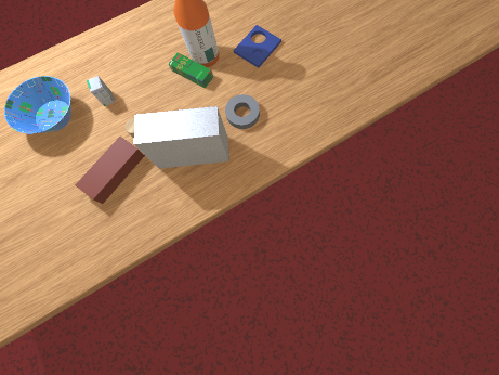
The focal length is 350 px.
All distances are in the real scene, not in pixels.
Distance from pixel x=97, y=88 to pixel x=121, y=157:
5.7 in
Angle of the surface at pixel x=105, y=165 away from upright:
90°
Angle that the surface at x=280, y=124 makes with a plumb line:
90°
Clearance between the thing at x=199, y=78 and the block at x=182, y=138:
4.4 in
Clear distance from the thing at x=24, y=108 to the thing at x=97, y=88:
1.4 in
